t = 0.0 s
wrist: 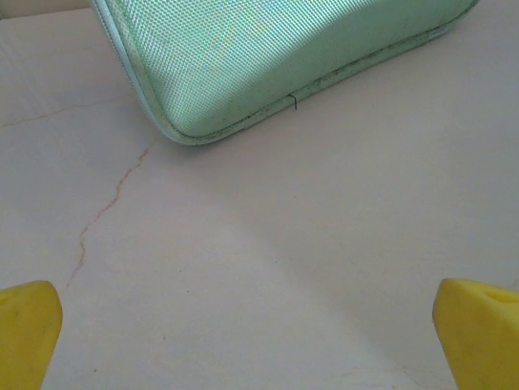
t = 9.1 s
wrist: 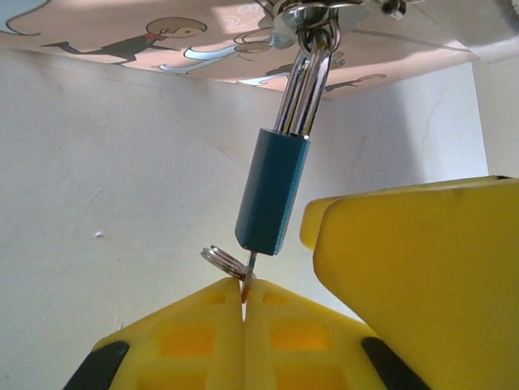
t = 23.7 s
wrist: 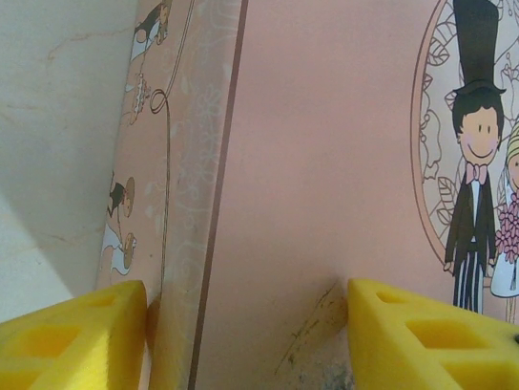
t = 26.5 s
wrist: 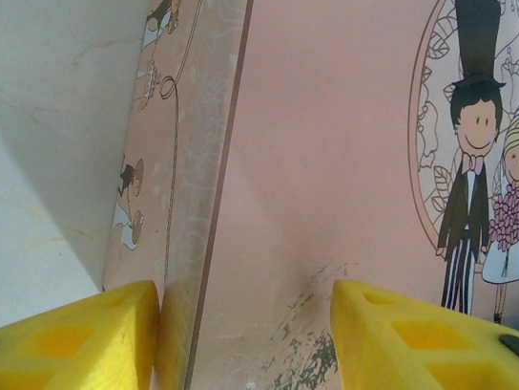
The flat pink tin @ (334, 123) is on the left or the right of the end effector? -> Right, I think.
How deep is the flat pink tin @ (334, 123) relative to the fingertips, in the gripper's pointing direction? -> About 1.7cm, forward only.
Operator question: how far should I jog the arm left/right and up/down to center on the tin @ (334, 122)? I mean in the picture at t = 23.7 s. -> Just 2.2cm right and 4.0cm up.
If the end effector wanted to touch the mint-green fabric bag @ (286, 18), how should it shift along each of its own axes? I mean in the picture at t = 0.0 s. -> 2.1cm right, 5.5cm up and 13.1cm forward in the hand's frame.
